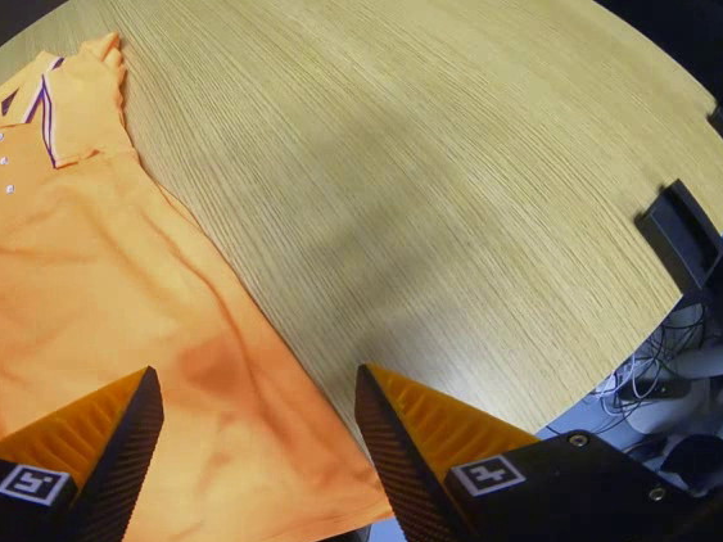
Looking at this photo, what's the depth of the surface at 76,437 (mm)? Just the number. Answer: 86
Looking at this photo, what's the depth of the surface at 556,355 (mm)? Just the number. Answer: 224
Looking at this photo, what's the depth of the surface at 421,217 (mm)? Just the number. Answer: 248
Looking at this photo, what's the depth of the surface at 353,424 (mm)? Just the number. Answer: 217
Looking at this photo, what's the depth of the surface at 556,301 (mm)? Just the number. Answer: 232
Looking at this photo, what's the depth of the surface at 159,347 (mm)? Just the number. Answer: 224
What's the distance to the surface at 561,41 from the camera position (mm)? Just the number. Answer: 284
